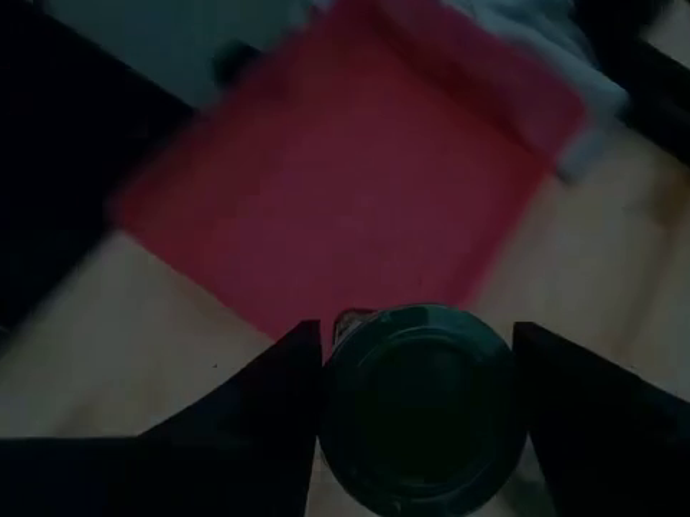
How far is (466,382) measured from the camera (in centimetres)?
9.4

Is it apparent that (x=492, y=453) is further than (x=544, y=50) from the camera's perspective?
No

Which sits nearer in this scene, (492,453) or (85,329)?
(492,453)

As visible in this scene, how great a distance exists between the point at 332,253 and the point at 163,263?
111 millimetres

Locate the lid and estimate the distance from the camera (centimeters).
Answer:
(414,376), 9.4 centimeters

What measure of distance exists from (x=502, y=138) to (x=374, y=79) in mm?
113

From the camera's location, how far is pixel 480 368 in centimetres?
9.4

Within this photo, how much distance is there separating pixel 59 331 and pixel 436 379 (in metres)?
0.277

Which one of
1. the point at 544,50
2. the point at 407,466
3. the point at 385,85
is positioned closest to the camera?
the point at 407,466

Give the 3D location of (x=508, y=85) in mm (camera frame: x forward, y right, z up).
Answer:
(339, 122, 130)

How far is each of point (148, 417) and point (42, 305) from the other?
0.312 feet

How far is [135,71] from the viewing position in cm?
35.3

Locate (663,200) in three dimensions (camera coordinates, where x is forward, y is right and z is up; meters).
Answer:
(0.363, 0.263, 0.048)

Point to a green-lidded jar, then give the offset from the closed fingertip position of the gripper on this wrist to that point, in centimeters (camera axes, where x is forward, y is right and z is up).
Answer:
(414,410), offset (-1.5, -0.5, -1.1)

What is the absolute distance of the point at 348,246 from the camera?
0.326 metres

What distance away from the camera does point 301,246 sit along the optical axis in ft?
1.060

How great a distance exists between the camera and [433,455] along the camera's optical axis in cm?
9.2

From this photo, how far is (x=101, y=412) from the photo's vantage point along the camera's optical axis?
0.919ft

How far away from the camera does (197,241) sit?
0.317 m
